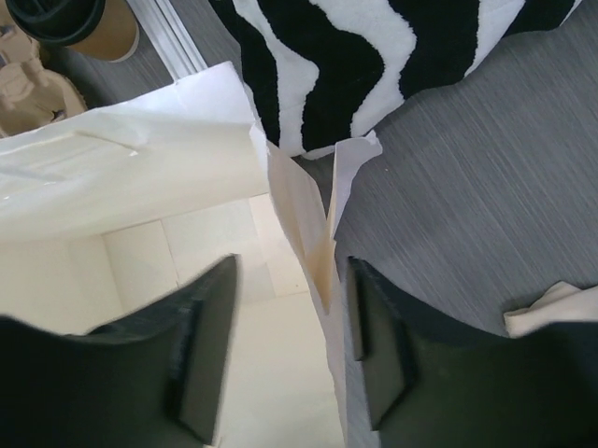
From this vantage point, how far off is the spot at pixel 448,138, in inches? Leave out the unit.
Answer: 15.3
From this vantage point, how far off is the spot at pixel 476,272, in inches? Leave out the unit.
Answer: 15.7
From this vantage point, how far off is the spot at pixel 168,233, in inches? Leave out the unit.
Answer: 16.7
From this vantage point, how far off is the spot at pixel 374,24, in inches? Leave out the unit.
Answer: 10.0
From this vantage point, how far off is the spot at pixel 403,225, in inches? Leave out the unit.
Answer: 15.8
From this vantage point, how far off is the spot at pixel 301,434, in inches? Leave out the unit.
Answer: 17.0
